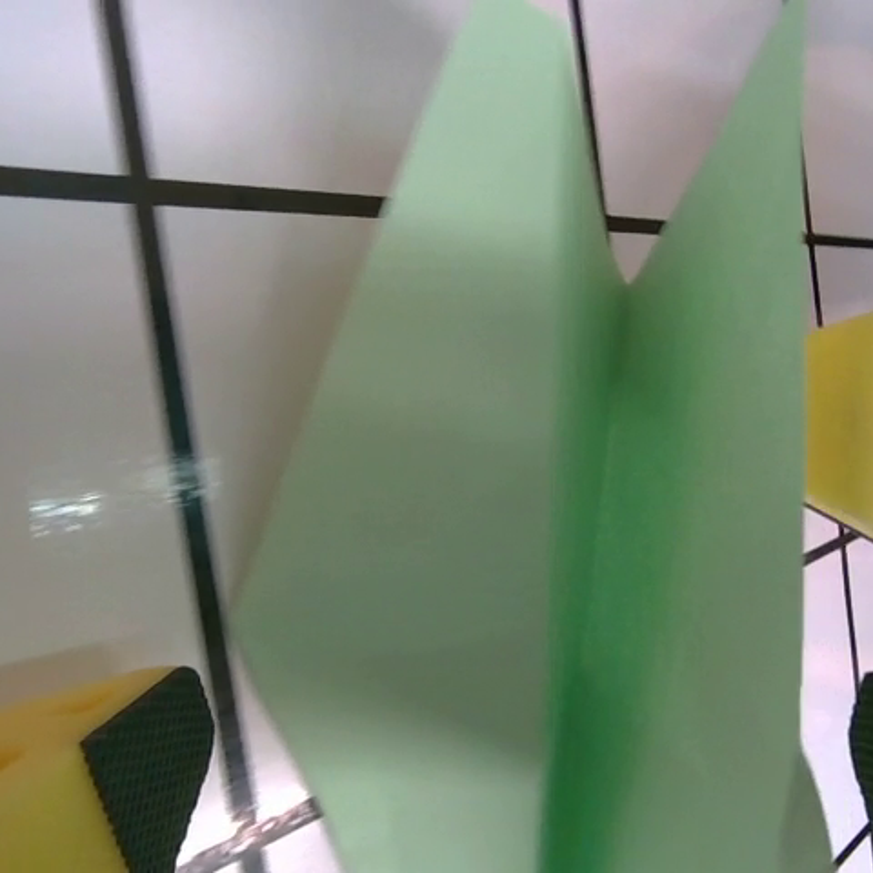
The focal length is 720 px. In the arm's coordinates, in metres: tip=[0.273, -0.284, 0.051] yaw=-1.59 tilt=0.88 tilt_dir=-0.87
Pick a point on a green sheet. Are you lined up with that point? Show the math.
Green sheet: pixel (521, 619)
Spot straight below the gripper: (373, 652)
Offset right in the image ≈ 0.030 m
Offset up in the image ≈ 0.004 m
Image right, in the arm's axes = (cos(yaw), sin(yaw)) = (cos(-1.59), sin(-1.59)) = (-0.019, -1.000)
Image up, in the arm's axes = (-sin(yaw), cos(yaw)) = (1.000, -0.019)
Move = offset right × image right + offset up × image up = 0.030 × (-0.019, -1.000) + 0.004 × (1.000, -0.019) = (0.003, -0.030) m
Target = tip + move = (0.273, -0.284) + (0.003, -0.030) = (0.276, -0.314) m
Length of the move = √(0.003² + (-0.030)²) = 0.030 m
Lined up (within 0.02 m)? 0.030 ≥ 0.02, so no
